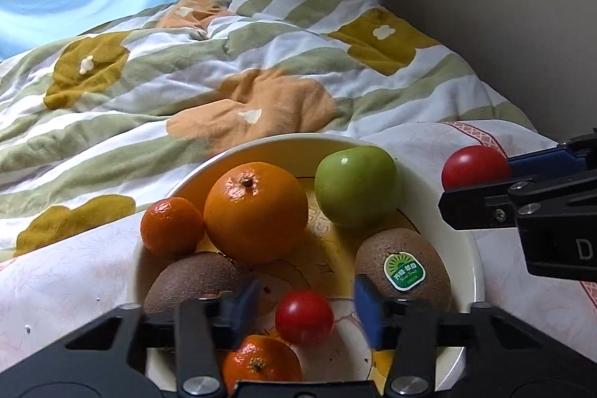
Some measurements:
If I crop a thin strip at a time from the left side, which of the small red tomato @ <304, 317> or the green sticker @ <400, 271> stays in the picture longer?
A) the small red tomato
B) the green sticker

B) the green sticker

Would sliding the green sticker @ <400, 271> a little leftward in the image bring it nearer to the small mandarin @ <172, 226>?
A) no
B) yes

B) yes

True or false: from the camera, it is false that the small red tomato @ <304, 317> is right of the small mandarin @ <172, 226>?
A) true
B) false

B) false

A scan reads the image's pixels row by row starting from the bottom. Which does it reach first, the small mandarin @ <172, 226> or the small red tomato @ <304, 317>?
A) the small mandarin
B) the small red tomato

B) the small red tomato

